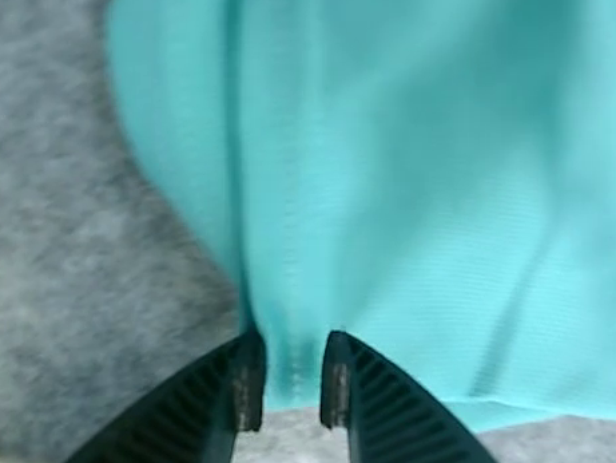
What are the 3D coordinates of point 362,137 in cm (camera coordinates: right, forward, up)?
(1.1, 12.1, 1.9)

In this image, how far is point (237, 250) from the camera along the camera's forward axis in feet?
0.415

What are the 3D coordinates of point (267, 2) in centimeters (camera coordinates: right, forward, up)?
(-0.7, 11.2, 4.2)

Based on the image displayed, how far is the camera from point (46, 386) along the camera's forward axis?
14.6 cm

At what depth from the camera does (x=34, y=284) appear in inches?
5.42

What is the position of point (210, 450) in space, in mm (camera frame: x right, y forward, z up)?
(-15, 95, -34)

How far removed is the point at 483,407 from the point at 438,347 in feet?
0.067

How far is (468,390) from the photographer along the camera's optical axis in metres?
0.139

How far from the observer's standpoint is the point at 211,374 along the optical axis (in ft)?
0.362

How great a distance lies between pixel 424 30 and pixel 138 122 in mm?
58

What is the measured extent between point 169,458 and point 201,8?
0.076 meters

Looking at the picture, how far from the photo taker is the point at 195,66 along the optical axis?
0.374 ft

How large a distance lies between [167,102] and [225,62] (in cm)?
1.3

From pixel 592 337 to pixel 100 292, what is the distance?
0.111m

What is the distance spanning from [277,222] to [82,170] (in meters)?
0.043

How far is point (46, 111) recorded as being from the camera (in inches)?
4.89

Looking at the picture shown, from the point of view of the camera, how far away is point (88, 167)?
0.423 ft

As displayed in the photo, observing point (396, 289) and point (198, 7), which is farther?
point (396, 289)

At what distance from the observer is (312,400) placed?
0.134 m
